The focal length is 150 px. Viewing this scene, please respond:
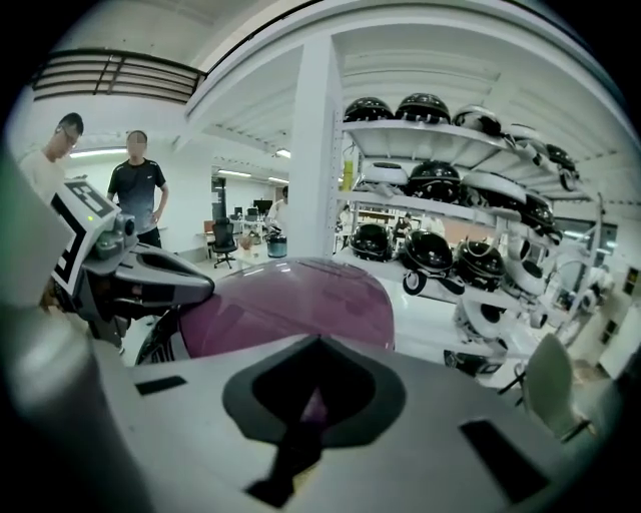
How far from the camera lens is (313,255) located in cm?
91.4

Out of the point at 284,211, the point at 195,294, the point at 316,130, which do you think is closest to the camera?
the point at 195,294

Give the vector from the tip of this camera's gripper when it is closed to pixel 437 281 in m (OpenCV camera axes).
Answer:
(0.647, 0.071, 0.607)

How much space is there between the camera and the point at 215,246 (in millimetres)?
3083

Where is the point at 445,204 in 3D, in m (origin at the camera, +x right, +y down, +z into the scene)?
(0.609, -0.265, 0.599)

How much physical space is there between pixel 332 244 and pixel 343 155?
1.788ft

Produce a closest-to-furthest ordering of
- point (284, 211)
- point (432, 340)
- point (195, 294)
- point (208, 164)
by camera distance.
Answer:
point (195, 294) → point (432, 340) → point (284, 211) → point (208, 164)

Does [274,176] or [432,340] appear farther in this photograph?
[274,176]

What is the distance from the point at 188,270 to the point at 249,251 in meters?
1.68

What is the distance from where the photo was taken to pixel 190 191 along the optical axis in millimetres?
2660

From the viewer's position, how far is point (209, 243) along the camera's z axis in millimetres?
3124

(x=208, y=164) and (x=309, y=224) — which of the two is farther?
(x=208, y=164)

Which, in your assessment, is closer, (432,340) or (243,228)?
(432,340)

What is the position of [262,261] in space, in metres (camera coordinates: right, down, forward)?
(-0.629, 0.025, 1.560)

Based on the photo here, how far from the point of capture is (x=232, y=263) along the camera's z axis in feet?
10.75

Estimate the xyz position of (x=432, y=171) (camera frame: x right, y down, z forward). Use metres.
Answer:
(0.568, -0.446, 0.610)

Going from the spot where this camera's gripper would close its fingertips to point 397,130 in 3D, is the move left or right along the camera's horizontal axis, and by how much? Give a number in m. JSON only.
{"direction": "right", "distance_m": 0.416}

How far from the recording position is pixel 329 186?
848 millimetres

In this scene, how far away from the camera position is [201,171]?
272.4cm

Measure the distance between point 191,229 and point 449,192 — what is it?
14.450 ft

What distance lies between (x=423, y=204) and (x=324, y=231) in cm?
58.0

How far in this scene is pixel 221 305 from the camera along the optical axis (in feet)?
0.44

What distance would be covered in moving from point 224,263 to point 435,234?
3.90 m

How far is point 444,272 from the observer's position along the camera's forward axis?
0.73 meters

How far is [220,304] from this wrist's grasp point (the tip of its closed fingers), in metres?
0.10

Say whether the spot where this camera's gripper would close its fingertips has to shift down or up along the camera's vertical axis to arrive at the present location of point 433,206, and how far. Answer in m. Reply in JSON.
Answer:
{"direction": "up", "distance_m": 0.311}

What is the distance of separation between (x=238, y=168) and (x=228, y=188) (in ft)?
4.56
